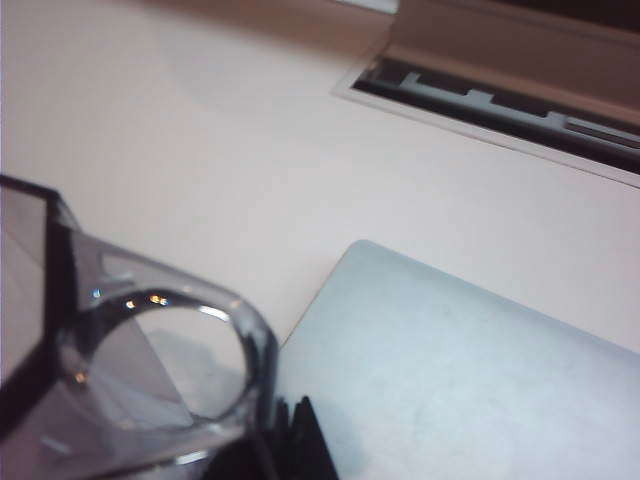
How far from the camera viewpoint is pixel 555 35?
388 millimetres

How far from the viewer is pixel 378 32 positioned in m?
0.477

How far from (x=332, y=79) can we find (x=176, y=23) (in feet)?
0.653

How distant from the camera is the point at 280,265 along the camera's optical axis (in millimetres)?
296

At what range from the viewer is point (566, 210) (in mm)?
321

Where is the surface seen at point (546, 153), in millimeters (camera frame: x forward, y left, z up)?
(359, -173, 67)

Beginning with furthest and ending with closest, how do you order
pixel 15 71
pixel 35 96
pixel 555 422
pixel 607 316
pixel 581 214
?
pixel 15 71 → pixel 35 96 → pixel 581 214 → pixel 607 316 → pixel 555 422

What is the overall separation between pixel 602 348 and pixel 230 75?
370 millimetres

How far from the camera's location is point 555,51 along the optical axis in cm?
39.6

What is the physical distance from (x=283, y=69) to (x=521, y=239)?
0.886 ft

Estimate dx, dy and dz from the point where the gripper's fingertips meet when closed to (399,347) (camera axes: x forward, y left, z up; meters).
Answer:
(0.140, -0.047, -0.019)

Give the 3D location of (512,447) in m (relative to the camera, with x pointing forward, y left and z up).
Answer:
(0.206, -0.084, -0.094)

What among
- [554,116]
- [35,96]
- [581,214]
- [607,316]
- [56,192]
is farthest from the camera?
[35,96]

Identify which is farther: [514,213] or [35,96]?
[35,96]

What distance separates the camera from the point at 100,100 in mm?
410

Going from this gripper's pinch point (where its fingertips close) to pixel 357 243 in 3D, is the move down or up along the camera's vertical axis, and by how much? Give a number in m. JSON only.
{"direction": "up", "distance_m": 0.034}

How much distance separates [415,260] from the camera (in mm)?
270

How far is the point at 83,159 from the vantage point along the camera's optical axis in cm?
36.1

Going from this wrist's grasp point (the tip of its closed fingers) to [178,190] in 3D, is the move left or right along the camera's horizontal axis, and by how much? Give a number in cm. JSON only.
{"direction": "left", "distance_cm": 10.1}

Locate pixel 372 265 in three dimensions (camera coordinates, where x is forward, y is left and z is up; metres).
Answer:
(0.268, -0.028, -0.016)

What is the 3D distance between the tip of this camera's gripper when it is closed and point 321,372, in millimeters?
136

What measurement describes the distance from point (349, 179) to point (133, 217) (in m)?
0.159

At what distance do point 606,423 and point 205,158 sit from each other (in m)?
0.309

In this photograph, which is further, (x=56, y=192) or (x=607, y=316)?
(x=56, y=192)

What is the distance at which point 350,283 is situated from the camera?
0.261 m

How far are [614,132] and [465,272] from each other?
20.0 centimetres

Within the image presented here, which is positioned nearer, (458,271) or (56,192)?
(458,271)
